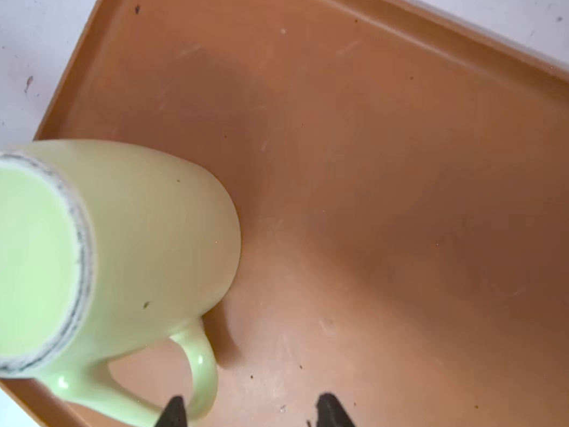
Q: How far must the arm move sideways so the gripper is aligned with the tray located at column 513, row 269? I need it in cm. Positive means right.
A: 11.7
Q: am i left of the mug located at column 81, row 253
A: no
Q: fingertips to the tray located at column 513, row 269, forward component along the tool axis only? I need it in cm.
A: 7.2
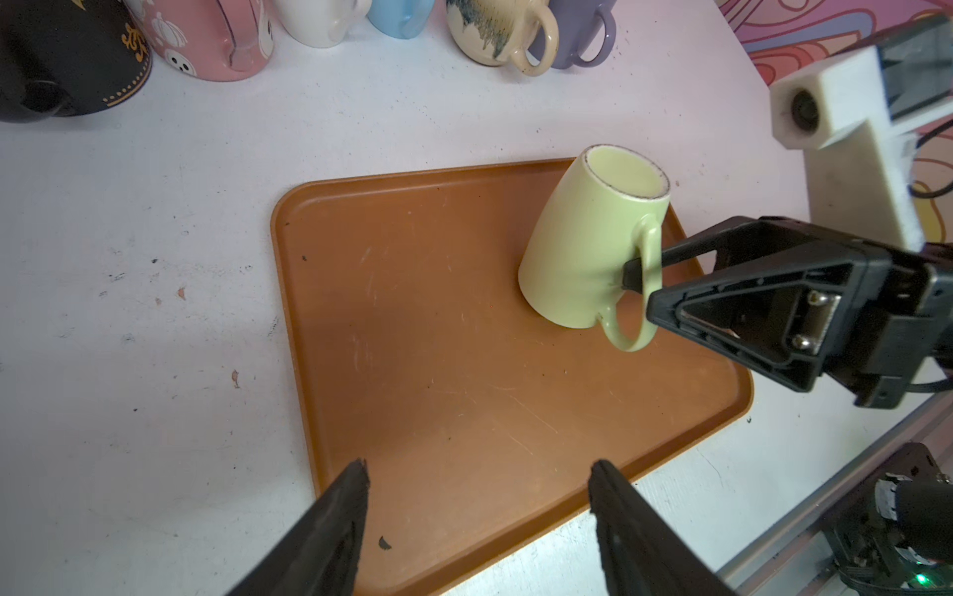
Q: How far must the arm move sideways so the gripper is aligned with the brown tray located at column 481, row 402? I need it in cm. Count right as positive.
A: 0.3
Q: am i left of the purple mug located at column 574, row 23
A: yes
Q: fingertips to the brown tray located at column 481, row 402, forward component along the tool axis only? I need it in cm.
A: 12.2
